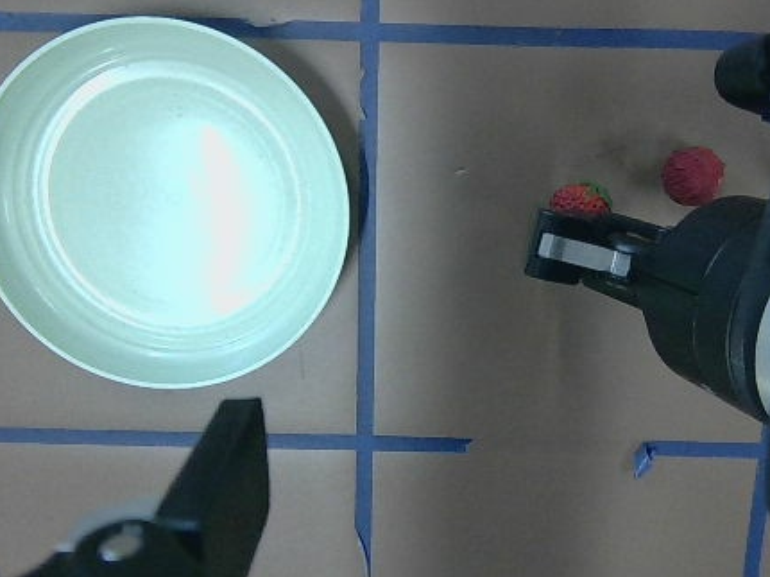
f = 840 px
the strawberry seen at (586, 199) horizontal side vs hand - right
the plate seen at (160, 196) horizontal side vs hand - left
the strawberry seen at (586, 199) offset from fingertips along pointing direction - 28 centimetres
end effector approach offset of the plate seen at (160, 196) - 29 centimetres
